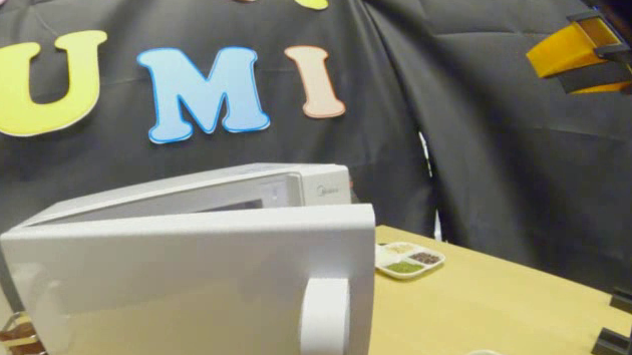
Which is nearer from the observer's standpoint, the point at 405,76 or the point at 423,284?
the point at 423,284

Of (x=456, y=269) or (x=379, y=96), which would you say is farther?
(x=379, y=96)

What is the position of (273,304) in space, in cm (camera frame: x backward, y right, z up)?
(-16.5, -2.2, -8.0)

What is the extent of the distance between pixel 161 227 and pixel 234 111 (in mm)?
792

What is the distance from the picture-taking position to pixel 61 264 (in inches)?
7.19

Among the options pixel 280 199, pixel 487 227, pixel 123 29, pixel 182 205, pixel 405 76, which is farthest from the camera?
pixel 405 76

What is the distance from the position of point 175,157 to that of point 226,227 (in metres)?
0.700

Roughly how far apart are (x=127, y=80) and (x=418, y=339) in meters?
0.918

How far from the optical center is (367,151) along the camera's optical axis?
1.155m

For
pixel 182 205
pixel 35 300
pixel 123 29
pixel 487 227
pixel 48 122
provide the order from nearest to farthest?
1. pixel 35 300
2. pixel 182 205
3. pixel 48 122
4. pixel 123 29
5. pixel 487 227

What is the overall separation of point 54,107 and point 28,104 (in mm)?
74

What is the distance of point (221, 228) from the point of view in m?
0.162

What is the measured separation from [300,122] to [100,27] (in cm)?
70.2

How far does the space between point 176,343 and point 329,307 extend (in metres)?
0.126

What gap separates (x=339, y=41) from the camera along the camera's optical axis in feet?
3.997

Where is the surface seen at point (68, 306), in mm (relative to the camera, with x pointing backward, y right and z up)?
(-190, -207, -118)

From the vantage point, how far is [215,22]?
0.907 metres

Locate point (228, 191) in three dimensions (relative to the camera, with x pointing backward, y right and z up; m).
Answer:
(-0.369, -0.103, -0.017)

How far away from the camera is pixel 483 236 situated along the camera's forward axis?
990 mm

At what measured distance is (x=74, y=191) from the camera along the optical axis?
59.7 centimetres

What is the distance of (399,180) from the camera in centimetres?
121.6

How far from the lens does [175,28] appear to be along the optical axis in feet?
2.695

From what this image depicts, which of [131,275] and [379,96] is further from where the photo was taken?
[379,96]
